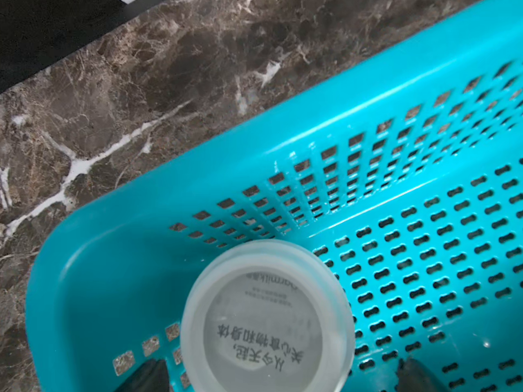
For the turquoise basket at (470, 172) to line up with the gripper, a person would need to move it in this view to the left.
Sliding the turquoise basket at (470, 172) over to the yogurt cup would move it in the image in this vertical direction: down.
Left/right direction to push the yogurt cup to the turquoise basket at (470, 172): right.
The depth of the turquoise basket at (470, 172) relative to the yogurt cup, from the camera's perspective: farther.
